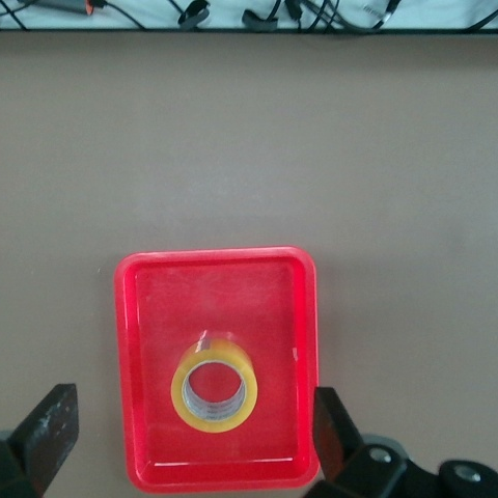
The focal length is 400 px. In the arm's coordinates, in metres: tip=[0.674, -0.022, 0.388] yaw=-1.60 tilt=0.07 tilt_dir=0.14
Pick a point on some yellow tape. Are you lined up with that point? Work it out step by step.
Yellow tape: pixel (205, 415)
Spot straight below the gripper: (219, 281)
Error right in the image ≈ -0.019 m
Error up in the image ≈ -0.173 m
Image right, in the arm's axes = (cos(yaw), sin(yaw)) = (cos(-1.60), sin(-1.60)) = (-0.029, -1.000)
Image up, in the arm's axes = (-sin(yaw), cos(yaw)) = (1.000, -0.029)
Move = error right × image right + error up × image up = -0.019 × (-0.029, -1.000) + (-0.173) × (1.000, -0.029) = (-0.172, 0.024) m
Target = tip + move = (0.674, -0.022) + (-0.172, 0.024) = (0.502, 0.002) m
Distance to move = √((-0.172)² + 0.024²) = 0.174 m
Lined up (within 0.02 m)? 0.174 ≥ 0.02, so no
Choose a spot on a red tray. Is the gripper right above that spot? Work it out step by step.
Red tray: pixel (251, 296)
Spot straight below the gripper: (219, 281)
Error right in the image ≈ 0.045 m
Error up in the image ≈ -0.021 m
Image right, in the arm's axes = (cos(yaw), sin(yaw)) = (cos(-1.60), sin(-1.60)) = (-0.029, -1.000)
Image up, in the arm's axes = (-sin(yaw), cos(yaw)) = (1.000, -0.029)
Move = error right × image right + error up × image up = 0.045 × (-0.029, -1.000) + (-0.021) × (1.000, -0.029) = (-0.022, -0.044) m
Target = tip + move = (0.674, -0.022) + (-0.022, -0.044) = (0.652, -0.066) m
Distance to move = √((-0.022)² + (-0.044)²) = 0.049 m
Lined up (within 0.02 m)? 0.049 ≥ 0.02, so no
